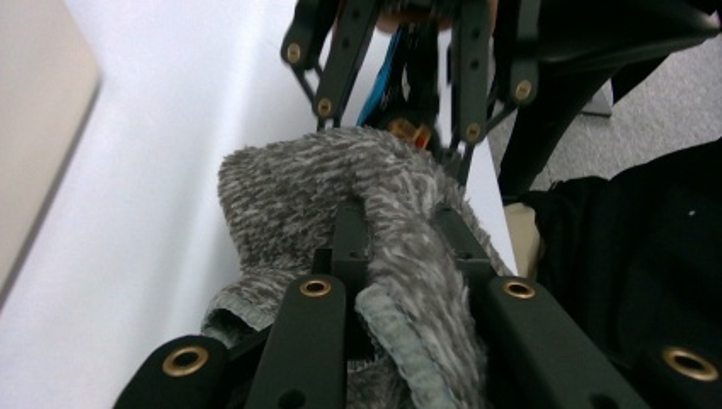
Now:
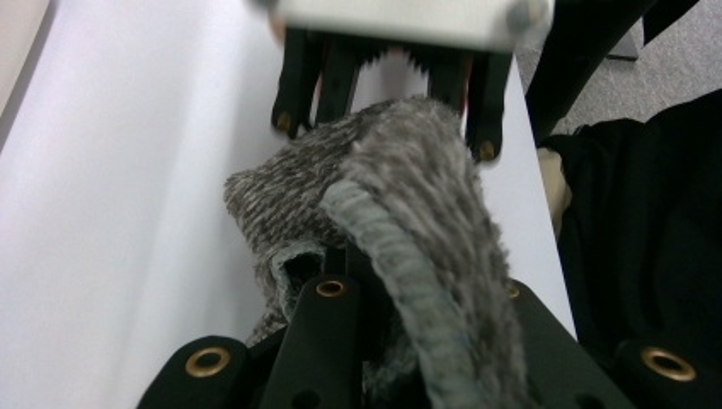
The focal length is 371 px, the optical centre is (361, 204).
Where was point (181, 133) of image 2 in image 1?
[201, 196]
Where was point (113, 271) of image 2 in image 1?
[139, 317]
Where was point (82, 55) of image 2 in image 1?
[120, 129]
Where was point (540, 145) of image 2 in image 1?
[517, 200]
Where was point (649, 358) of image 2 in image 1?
on the gripper
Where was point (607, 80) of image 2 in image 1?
[584, 135]
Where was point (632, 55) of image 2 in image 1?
[605, 112]
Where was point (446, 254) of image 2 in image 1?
moved
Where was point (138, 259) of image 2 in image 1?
[162, 307]
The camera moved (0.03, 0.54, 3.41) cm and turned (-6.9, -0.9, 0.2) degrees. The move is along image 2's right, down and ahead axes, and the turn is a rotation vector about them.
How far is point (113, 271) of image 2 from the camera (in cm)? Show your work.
Same point in image 1: (139, 317)
Lens distortion: small
Without the rotation = (139, 317) rotated by (6.9, 0.9, -0.2) degrees = (153, 270)
Parallax in x = 153 − 113 = 40 px
Pixels from centre = 153 − 361 = -208 px
Depth = (focal length × move right − pixels from centre × move ahead) ÷ parallax = (371 × 0.03 − (-208) × 3.41) ÷ 40 = (11.13 − (-709.28)) ÷ 40 = 720.41 ÷ 40 = 18.0 cm
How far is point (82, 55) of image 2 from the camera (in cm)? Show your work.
Same point in image 1: (120, 129)
Lens distortion: small
Without the rotation = (120, 129) rotated by (6.9, 0.9, -0.2) degrees = (120, 83)
Parallax in x = 120 − 82 = 38 px
Pixels from centre = 120 − 361 = -241 px
Depth = (focal length × move right − pixels from centre × move ahead) ÷ parallax = (371 × 0.03 − (-241) × 3.41) ÷ 38 = (11.13 − (-821.81)) ÷ 38 = 832.94 ÷ 38 = 21.9 cm
